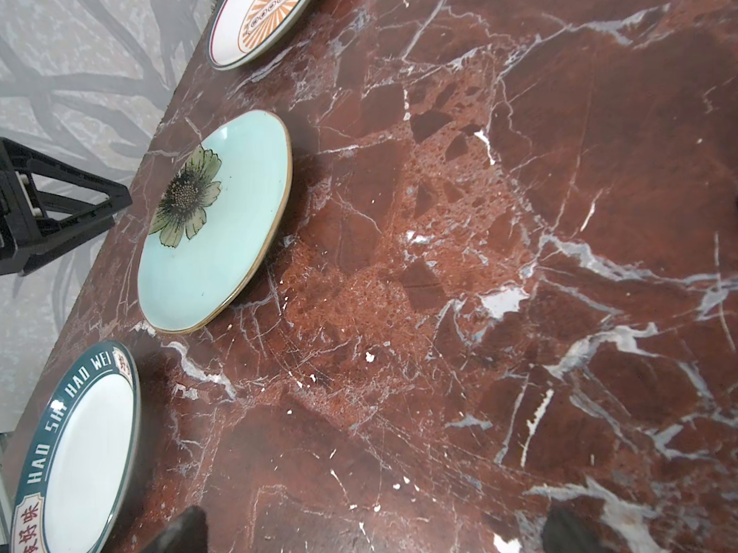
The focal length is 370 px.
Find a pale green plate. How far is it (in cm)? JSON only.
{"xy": [195, 275], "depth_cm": 32.6}
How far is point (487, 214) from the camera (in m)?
0.198
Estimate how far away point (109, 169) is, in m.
0.556
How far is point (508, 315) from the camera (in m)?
0.176
